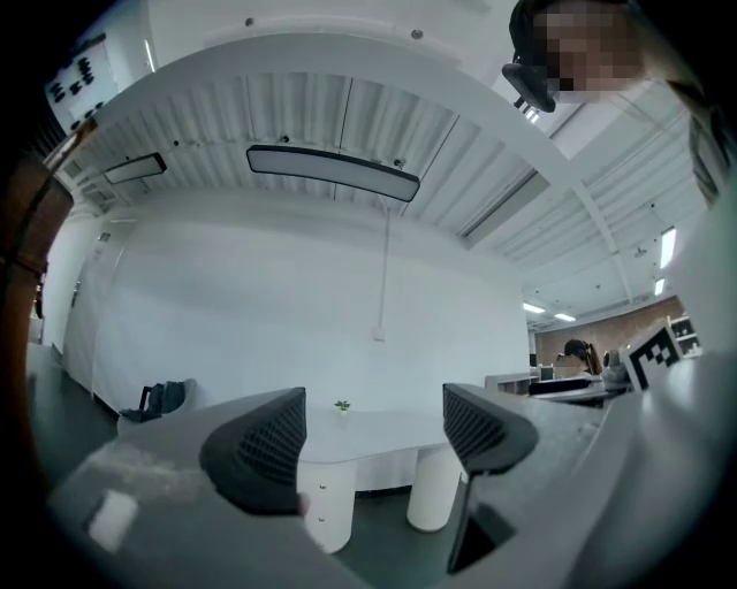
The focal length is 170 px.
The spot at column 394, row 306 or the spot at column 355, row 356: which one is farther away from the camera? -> The spot at column 394, row 306.
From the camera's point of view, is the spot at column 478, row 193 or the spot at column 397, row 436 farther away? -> The spot at column 478, row 193.
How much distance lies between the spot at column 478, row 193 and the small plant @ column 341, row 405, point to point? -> 2.02 m.
